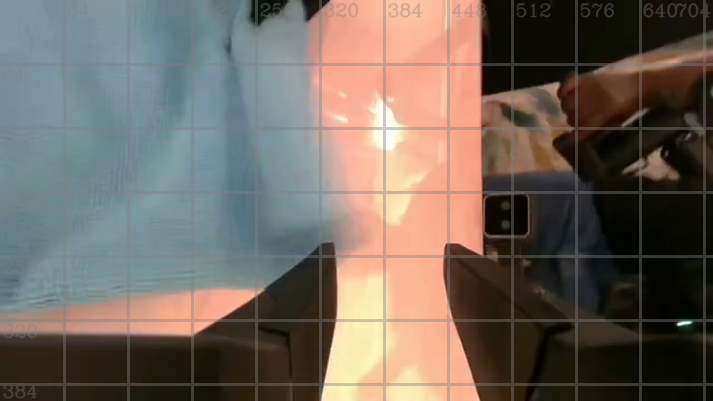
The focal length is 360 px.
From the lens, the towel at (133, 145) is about 13.9 centimetres away.
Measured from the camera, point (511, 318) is 7.0 centimetres away.
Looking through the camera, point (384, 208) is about 25.0 centimetres away.
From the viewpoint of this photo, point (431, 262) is 28.8 centimetres away.
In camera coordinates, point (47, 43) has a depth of 12.2 centimetres.
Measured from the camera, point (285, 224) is 19.0 centimetres away.
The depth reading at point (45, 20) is 12.2 centimetres.
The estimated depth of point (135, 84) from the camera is 14.1 centimetres.
